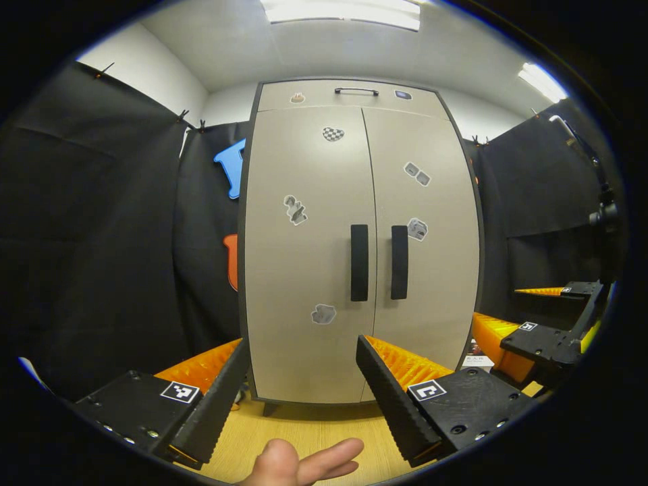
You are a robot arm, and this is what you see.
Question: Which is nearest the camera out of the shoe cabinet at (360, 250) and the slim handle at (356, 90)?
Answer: The shoe cabinet

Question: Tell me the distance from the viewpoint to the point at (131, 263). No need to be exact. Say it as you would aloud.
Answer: Fifty-four centimetres

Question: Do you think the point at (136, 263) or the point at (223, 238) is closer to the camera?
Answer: The point at (136, 263)

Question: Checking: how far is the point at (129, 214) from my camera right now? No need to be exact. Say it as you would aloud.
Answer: Fifty-three centimetres

